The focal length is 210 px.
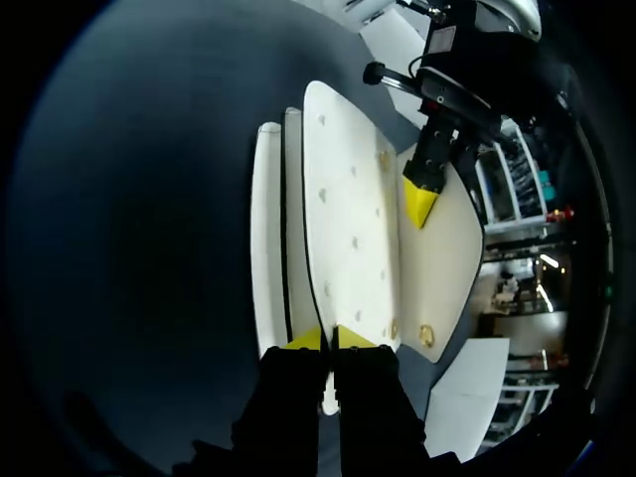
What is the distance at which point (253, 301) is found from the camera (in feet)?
0.45

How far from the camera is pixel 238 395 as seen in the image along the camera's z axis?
0.12 metres

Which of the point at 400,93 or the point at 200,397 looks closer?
the point at 200,397

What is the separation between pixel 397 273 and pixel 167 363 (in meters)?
0.20

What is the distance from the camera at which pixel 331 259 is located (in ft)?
0.39

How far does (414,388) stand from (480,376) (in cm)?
18.2

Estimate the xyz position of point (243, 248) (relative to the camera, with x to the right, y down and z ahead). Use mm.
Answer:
(-59, 1, 139)

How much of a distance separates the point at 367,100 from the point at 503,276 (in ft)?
12.46

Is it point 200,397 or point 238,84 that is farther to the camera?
point 238,84

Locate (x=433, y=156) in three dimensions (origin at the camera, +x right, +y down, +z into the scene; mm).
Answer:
(73, -63, 124)

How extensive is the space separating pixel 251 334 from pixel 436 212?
0.533 feet

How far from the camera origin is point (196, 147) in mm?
119

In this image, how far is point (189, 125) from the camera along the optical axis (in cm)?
11.5

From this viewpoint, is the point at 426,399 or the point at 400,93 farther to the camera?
the point at 400,93

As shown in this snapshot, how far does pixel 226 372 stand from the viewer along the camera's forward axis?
4.51 inches

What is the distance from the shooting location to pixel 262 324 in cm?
13.3

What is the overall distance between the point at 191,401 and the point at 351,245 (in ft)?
0.52

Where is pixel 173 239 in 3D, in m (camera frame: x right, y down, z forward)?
(-0.098, -0.005, 0.107)

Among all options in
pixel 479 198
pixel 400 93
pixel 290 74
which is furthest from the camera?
pixel 479 198

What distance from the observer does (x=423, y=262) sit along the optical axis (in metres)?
0.16

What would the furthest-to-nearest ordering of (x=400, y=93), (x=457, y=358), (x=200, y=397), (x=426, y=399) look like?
(x=457, y=358), (x=400, y=93), (x=426, y=399), (x=200, y=397)

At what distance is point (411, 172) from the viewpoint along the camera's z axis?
0.453 ft

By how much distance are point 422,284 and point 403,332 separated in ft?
0.18
